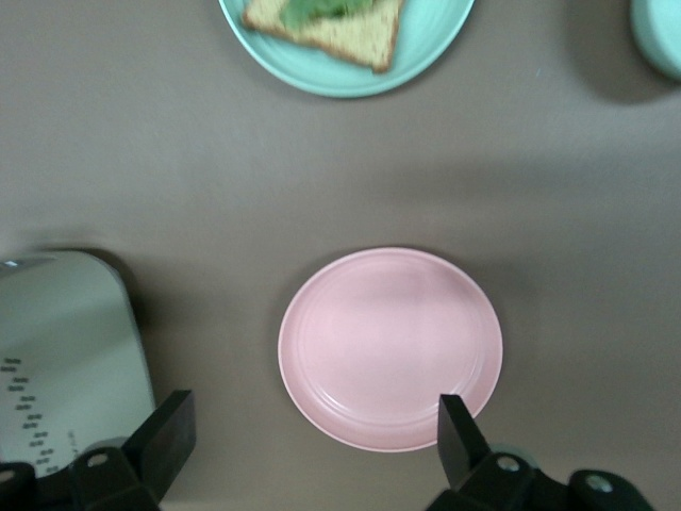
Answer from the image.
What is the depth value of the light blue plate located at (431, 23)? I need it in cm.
31.5 centimeters
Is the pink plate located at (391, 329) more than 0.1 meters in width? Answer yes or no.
yes
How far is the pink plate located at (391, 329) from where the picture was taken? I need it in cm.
38.5 centimeters
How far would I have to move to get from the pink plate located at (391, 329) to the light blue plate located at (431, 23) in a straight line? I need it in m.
0.257 meters
